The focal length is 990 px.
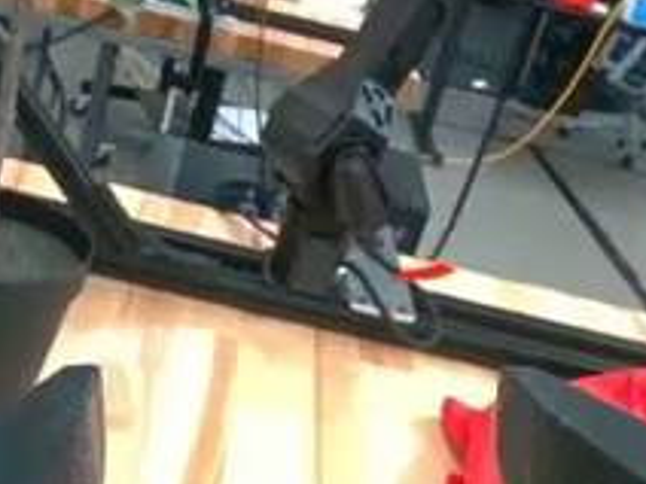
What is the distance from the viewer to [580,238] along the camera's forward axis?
3.779 metres

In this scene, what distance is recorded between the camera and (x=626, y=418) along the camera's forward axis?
0.313ft

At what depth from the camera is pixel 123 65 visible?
3319mm

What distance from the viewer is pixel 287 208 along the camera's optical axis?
73.4cm

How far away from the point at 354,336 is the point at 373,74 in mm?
191

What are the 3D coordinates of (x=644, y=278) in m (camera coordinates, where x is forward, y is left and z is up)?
(3.578, -1.107, -0.127)

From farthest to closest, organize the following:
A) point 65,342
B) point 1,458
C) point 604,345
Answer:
1. point 604,345
2. point 65,342
3. point 1,458

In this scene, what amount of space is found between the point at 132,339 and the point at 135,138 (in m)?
2.634

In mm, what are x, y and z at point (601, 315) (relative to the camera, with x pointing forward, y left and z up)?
(903, -243, -64)

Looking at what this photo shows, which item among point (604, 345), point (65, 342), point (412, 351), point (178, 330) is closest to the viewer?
point (65, 342)

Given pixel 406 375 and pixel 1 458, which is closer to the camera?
pixel 1 458

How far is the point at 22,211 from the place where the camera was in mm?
569

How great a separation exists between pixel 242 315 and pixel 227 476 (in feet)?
0.632

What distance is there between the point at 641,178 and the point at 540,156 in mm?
530

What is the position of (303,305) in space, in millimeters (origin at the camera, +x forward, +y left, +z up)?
(727, 16, -46)

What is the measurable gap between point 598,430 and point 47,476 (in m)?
0.048

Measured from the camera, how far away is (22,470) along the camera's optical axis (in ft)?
0.253

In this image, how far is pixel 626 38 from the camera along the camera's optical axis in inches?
178.75

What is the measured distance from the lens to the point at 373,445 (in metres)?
0.610

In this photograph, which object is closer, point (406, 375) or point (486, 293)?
point (406, 375)

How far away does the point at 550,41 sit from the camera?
4.695 metres

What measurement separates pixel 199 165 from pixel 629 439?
2.828 m

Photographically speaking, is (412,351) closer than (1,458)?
No
